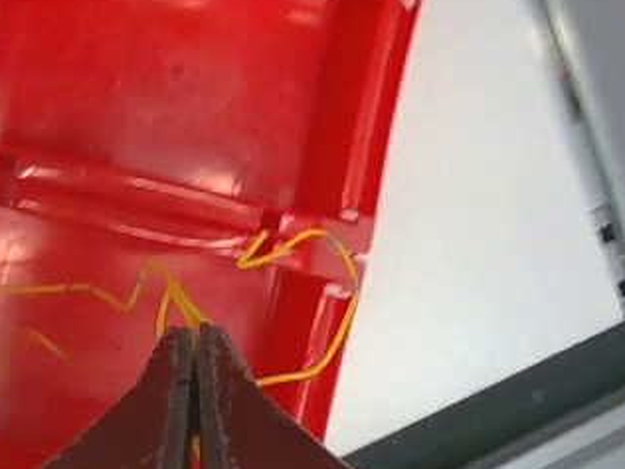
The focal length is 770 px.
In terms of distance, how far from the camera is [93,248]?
315 millimetres

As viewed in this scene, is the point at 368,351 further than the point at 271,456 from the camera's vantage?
Yes

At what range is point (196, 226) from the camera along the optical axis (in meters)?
0.255

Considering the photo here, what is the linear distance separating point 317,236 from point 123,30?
127 millimetres

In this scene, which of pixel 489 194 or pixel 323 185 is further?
pixel 489 194

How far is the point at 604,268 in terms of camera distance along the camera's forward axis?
39.7 cm

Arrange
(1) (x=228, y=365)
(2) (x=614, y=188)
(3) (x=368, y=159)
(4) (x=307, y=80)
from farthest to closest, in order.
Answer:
(2) (x=614, y=188) > (4) (x=307, y=80) > (3) (x=368, y=159) > (1) (x=228, y=365)

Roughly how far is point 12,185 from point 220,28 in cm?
13.1

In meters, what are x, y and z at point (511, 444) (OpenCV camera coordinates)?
(0.096, 0.104, 0.394)

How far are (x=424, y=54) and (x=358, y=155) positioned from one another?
0.086 m

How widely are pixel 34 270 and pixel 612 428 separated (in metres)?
0.289

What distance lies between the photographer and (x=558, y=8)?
1.360 feet

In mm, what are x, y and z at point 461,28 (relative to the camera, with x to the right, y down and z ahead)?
(68, -95, 373)

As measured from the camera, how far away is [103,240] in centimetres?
31.6

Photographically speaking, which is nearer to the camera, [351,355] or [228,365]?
[228,365]

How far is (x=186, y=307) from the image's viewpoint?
31.7cm

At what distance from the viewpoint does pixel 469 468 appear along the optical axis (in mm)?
383

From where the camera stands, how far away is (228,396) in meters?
0.103

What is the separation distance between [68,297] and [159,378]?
0.219 m

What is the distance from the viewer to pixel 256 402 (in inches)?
4.02

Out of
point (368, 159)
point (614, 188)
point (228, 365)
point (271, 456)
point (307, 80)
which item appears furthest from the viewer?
point (614, 188)

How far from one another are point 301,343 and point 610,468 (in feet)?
0.614

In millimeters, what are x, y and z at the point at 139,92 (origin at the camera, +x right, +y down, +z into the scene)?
(-74, -60, 322)
